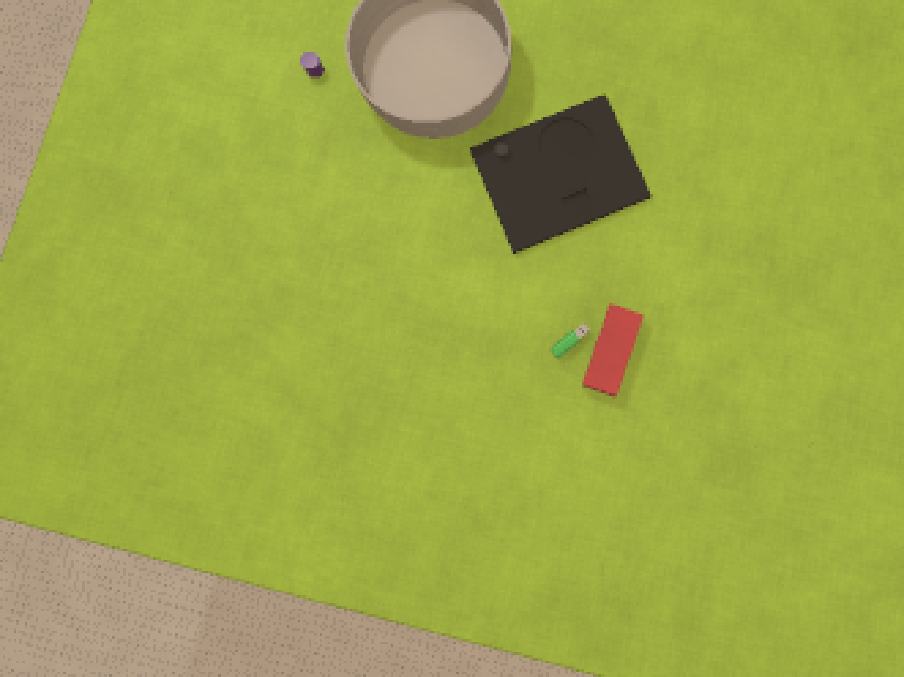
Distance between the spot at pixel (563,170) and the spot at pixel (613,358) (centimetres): 18
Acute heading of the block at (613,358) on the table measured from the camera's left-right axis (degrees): 70
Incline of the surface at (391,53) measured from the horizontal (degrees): 0
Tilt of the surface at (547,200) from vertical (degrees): 89
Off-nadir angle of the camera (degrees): 8
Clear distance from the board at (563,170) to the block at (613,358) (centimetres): 8
